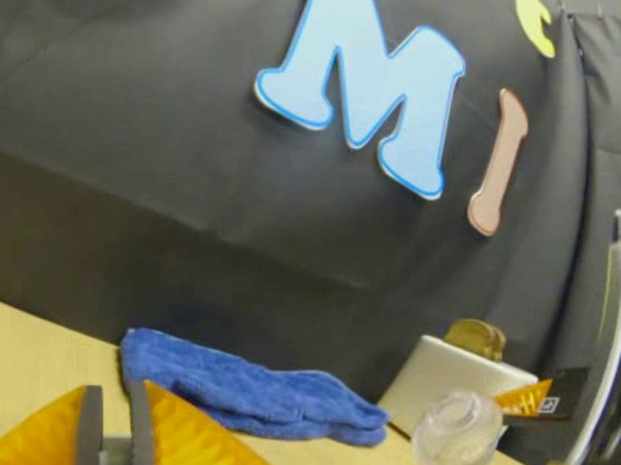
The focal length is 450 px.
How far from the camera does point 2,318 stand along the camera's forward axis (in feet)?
1.210

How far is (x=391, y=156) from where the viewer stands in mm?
672

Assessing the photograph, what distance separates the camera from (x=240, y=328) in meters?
0.575

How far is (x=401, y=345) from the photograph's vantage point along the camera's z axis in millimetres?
753

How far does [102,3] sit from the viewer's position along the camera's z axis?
1.362 feet

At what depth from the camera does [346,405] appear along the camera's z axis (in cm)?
58.1

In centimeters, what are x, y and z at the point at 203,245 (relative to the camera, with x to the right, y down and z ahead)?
(-13.0, 1.8, 52.4)

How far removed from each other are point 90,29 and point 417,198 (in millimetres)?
558

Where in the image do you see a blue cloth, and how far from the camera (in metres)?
[249,388], 0.468 metres

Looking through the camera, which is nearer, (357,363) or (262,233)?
(262,233)

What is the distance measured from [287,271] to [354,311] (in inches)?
6.00

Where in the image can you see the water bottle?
(457, 431)

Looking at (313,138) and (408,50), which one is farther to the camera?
(408,50)

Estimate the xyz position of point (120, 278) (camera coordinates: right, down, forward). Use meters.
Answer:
(-0.219, 0.064, 0.477)

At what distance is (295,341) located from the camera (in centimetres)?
62.8

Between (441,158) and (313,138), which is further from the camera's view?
(441,158)

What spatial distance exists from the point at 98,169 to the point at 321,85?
0.334m

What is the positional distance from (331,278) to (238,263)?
152 millimetres

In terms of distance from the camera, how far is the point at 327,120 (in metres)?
0.599
